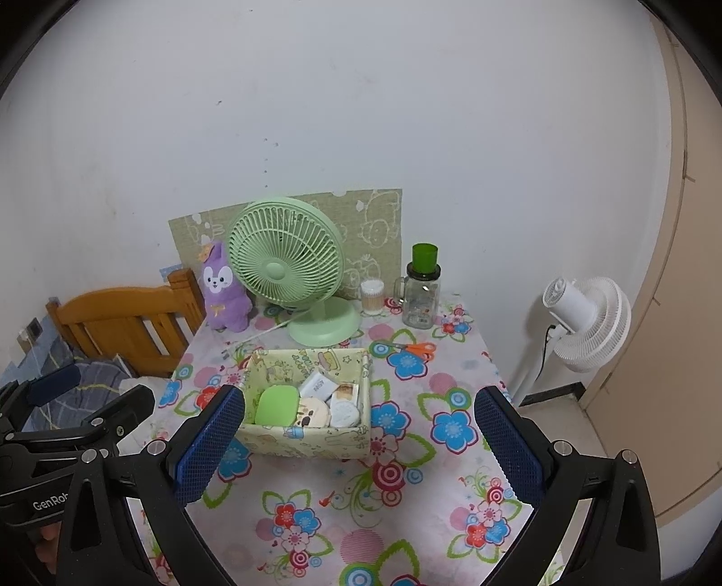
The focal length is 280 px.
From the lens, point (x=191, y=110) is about 43.0 cm away.
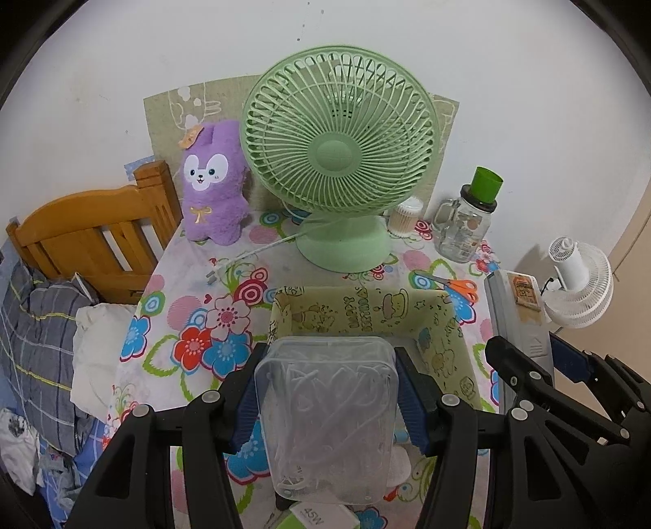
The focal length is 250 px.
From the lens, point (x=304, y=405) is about 9.2 cm away.
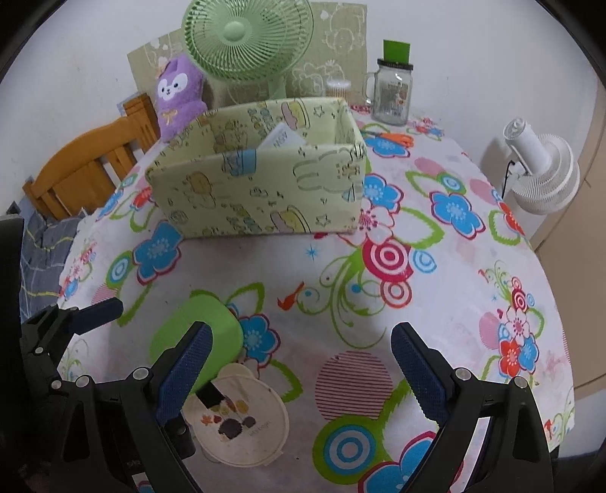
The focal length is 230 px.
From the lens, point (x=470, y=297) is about 18.2 cm away.
